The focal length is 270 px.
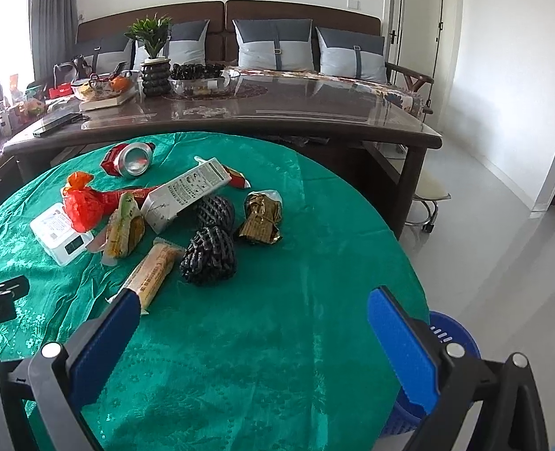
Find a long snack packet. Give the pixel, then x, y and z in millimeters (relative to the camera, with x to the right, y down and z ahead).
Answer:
[155, 275], at (-115, 48, 240)

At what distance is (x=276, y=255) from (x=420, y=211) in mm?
1153

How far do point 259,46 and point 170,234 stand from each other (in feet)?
6.124

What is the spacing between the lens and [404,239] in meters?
1.069

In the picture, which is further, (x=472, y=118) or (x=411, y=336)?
(x=472, y=118)

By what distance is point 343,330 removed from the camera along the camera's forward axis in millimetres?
237

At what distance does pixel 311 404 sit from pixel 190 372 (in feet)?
0.324

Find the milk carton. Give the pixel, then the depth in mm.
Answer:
[187,195], 311 mm

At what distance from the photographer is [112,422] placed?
5.47 inches

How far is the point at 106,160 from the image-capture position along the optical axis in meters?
0.385

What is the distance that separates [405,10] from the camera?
7.562 feet

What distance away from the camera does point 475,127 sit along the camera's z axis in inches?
78.85

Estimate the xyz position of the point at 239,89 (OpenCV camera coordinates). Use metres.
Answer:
(-0.126, -0.470, 0.860)

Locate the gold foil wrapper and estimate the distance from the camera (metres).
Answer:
[260,219], 0.318 metres

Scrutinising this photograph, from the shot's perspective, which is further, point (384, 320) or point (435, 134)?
point (435, 134)

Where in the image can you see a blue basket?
[453, 337]

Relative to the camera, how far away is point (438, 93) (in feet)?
7.776

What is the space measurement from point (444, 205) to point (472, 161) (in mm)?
1171

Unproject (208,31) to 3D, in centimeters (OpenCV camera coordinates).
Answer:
(-49.8, -149.6, 167.1)

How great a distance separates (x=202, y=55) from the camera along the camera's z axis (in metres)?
1.677
